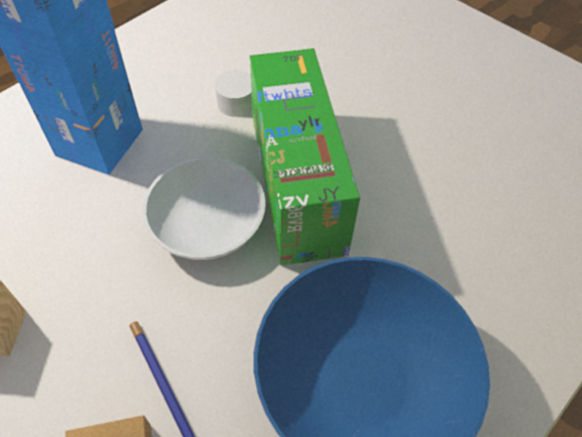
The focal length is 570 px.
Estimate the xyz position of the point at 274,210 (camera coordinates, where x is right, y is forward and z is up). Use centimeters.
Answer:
(-1.5, 51.1, 0.8)

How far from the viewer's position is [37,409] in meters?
0.454

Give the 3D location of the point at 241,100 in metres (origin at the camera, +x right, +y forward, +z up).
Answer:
(-0.054, 0.614, 0.128)

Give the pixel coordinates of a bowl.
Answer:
(203, 208)

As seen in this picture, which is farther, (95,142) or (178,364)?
(95,142)

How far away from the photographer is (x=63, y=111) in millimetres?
520

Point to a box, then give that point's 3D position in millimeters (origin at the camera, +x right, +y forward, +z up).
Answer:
(302, 158), at (10, 481, 51)

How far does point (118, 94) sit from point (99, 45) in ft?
0.210

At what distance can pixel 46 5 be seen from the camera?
0.417 meters

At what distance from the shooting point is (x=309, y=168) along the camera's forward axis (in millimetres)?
475

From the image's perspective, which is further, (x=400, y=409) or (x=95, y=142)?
(x=95, y=142)

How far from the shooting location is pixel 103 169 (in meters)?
0.578

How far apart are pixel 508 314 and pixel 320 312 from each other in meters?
0.167

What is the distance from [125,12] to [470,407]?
2.170 m

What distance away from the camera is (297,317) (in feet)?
1.558

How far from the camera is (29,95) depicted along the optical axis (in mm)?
520

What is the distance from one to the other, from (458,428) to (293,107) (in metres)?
0.293

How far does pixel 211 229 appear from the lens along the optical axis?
1.789 feet

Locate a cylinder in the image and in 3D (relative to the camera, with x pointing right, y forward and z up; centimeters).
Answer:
(234, 93), at (-6.2, 61.3, 13.5)
